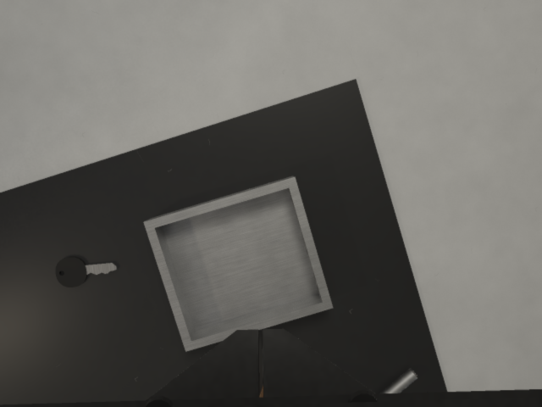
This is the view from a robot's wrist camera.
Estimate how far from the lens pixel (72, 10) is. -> Around 13.7 in
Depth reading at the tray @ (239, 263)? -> Around 14.2 in
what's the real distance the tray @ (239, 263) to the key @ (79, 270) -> Around 5.0 in
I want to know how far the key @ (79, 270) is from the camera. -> Around 14.2 in
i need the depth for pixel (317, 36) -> Around 13.9 in
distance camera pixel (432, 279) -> Around 14.6 in
